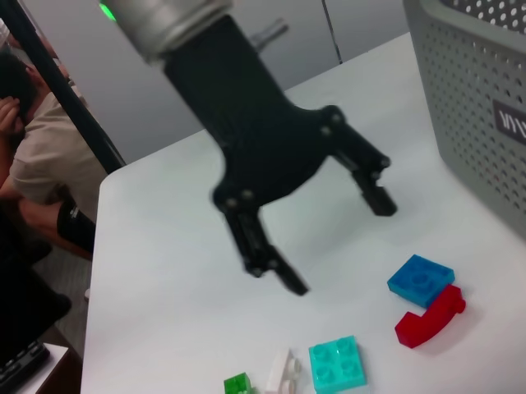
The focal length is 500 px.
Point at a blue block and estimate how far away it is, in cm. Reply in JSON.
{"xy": [421, 279], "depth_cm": 34.5}
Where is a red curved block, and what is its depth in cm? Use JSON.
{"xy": [415, 330], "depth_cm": 31.3}
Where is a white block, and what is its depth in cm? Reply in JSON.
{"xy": [285, 369], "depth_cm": 32.4}
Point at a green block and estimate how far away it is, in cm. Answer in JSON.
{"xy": [238, 381], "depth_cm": 33.2}
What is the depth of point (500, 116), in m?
0.30
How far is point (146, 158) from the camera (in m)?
0.70
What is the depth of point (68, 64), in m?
0.73
